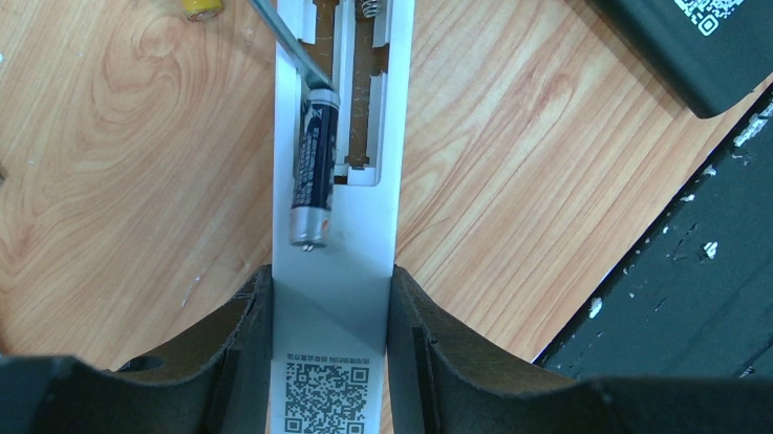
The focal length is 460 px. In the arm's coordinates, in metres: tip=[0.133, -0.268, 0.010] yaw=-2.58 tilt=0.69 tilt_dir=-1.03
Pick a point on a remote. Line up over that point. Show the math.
Remote: pixel (349, 281)
Going straight down, the gripper lands at: (332, 275)
Error right in the picture: about 0.005 m
Error up in the picture: about 0.004 m
Picture right, in the arm's axes = (cos(yaw), sin(yaw)) = (cos(-2.58), sin(-2.58)) = (-0.846, -0.533)
Picture up, in the arm's axes = (-sin(yaw), cos(yaw)) = (0.533, -0.846)
Move = error right * picture right + error up * picture up = 0.005 * (-0.846, -0.533) + 0.004 * (0.533, -0.846) = (-0.002, -0.006) m
Goal = tip + move = (0.133, -0.268) + (-0.002, -0.006) = (0.131, -0.274) m
Length of the move = sqrt((-0.002)^2 + (-0.006)^2) = 0.006 m
Lined up already (within 0.02 m)? 0.006 < 0.02, so yes
